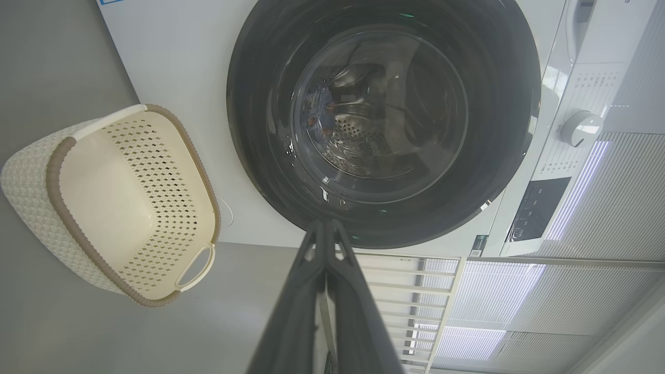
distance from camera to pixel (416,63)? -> Maybe 36.2 centimetres.
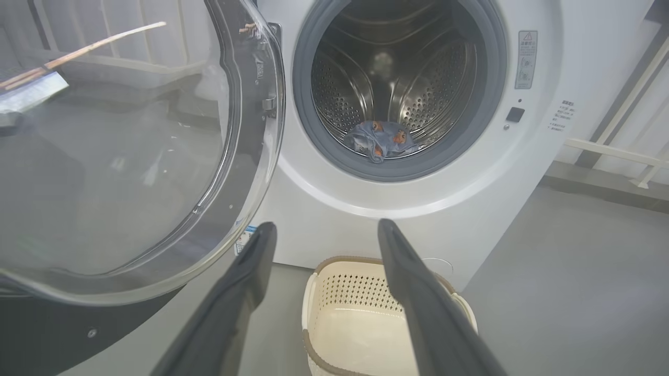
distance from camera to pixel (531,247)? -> Maybe 77.6 centimetres.
